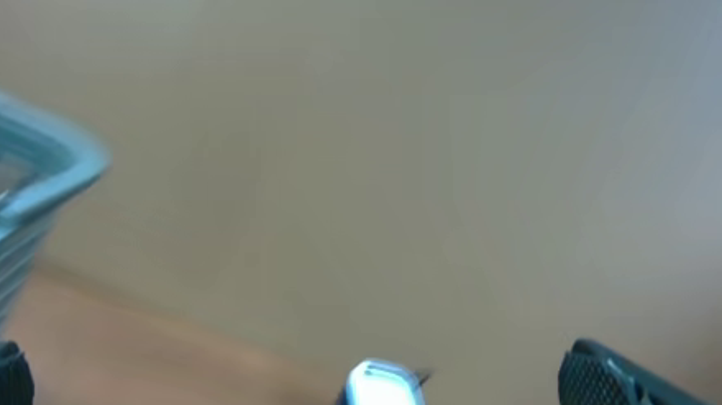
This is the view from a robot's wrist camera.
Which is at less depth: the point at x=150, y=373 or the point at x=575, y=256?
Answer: point at x=150, y=373
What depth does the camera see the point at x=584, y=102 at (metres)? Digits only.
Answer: 0.696
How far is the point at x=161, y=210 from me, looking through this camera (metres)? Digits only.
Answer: 0.670
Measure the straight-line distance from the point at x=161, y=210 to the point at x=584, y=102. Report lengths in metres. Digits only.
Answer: 0.555
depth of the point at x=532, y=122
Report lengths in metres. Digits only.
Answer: 0.697
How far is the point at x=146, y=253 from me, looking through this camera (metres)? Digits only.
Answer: 0.687
